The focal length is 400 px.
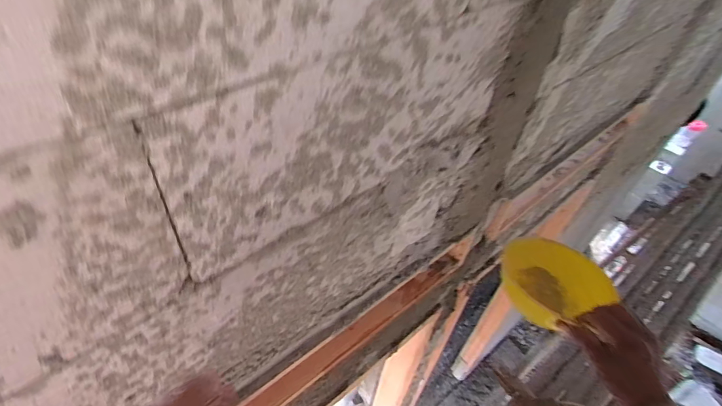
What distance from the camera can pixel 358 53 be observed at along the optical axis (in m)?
0.373

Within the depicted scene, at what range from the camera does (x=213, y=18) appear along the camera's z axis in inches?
10.49

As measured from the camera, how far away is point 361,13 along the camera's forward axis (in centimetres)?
34.7

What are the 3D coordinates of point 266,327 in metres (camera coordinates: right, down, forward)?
(-0.130, 0.173, 0.553)

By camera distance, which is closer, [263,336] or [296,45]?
[296,45]

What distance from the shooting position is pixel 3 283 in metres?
0.275

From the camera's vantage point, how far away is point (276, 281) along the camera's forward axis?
1.648 ft

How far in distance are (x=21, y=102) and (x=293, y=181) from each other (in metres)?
0.230

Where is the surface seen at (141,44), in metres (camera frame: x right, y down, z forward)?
(-0.135, -0.098, 0.247)

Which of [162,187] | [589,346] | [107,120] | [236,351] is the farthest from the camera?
[236,351]

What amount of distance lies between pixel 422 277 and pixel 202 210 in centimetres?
65.3

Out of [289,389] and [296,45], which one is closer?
[296,45]

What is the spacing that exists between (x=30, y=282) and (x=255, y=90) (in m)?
0.216

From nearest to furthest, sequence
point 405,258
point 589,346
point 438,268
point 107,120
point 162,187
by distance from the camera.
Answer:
point 107,120
point 162,187
point 589,346
point 405,258
point 438,268

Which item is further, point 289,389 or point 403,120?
point 289,389

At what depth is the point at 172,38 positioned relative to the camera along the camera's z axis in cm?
25.6

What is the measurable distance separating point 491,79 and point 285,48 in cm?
36.5

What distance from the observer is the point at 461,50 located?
485 millimetres

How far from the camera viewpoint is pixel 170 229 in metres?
0.346

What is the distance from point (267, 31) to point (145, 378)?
0.392 m

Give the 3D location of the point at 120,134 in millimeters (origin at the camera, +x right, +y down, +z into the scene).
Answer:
(-162, -46, 271)

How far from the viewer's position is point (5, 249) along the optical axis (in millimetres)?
262

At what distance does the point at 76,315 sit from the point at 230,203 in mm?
152
